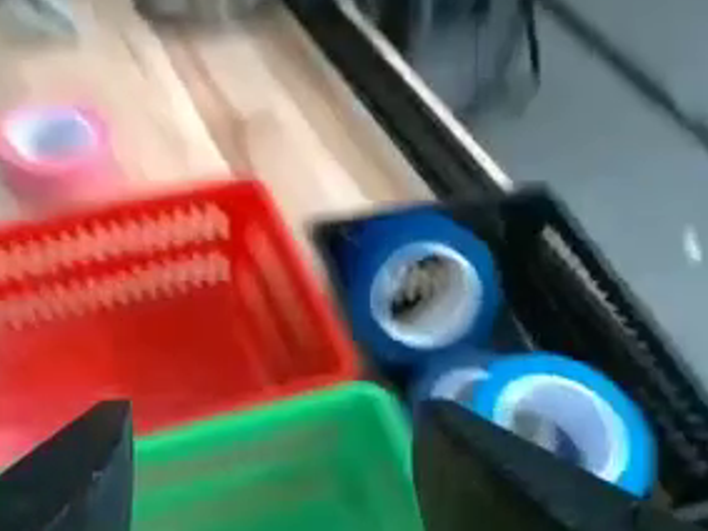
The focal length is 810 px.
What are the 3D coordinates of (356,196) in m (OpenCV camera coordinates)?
(-0.001, -0.036, 0.441)

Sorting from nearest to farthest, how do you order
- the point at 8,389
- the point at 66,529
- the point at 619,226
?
the point at 66,529 → the point at 8,389 → the point at 619,226

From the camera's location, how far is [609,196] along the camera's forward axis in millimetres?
1853

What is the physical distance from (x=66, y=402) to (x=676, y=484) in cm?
23.3

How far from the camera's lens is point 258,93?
50.3 centimetres

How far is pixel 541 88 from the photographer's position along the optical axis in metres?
2.129

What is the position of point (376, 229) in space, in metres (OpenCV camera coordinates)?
(0.008, -0.015, 0.345)

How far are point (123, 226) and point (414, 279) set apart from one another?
12.3 cm

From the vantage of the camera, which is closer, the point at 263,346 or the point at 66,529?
the point at 66,529

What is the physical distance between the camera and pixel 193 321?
1.194ft

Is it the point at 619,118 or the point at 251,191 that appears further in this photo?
the point at 619,118

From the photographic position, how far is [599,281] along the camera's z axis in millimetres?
348

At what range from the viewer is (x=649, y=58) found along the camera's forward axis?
7.467 feet

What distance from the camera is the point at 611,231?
1767mm

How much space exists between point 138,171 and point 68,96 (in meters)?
0.090

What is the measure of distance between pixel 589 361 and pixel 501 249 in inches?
2.38

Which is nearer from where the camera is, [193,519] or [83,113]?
[193,519]

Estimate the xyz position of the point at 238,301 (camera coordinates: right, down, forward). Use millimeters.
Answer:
(-54, 17, 371)

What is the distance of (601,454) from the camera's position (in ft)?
0.935

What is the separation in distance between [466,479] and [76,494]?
4.2 cm

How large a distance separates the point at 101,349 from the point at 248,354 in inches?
2.57

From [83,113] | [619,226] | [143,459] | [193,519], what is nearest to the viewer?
[143,459]

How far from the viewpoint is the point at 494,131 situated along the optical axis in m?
1.973
